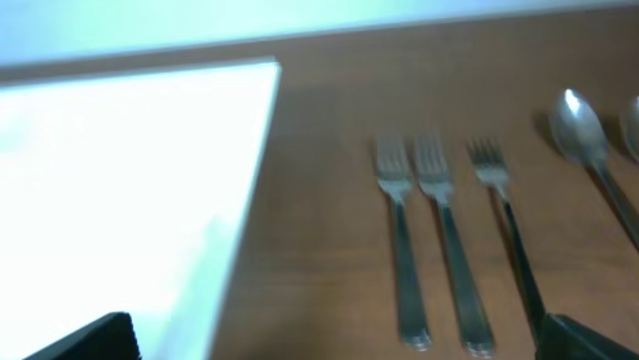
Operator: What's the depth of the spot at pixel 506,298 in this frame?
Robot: The depth is 25.9cm.
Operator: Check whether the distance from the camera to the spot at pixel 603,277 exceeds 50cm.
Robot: no
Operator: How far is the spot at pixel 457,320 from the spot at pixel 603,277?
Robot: 10.1cm or so.
